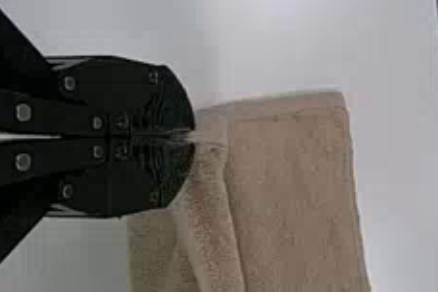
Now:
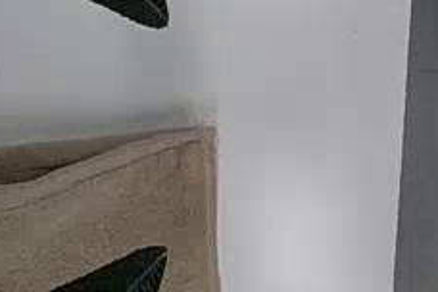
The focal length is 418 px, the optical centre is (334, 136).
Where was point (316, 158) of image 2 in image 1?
[377, 88]
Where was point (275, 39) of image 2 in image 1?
out of view
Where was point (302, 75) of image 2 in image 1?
[356, 11]
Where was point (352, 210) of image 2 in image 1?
[415, 142]
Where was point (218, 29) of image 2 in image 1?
out of view
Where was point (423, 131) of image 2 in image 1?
out of view
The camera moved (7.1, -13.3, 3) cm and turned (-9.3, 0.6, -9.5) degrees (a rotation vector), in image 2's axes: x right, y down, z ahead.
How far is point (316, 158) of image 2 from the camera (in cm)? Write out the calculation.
Match in image 1: (377, 88)
Lens distortion: small
Without the rotation = (377, 88) rotated by (9.3, -0.6, 9.5) degrees = (387, 25)
Disparity in y = 25 - 158 = -133 px
Pixels from centre = 25 - 136 = -111 px
Depth = (focal length * move down - pixels from centre * move ahead) / disparity = (418 * (-13.3) - (-111) * 3) / (-133) = (-5559.4 - (-333)) / (-133) = -5226.4 / (-133) = 39.3 cm
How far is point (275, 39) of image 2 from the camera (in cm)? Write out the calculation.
Match in image 1: out of view, so can't triangulate
Depth by eye ~ 33.7 cm
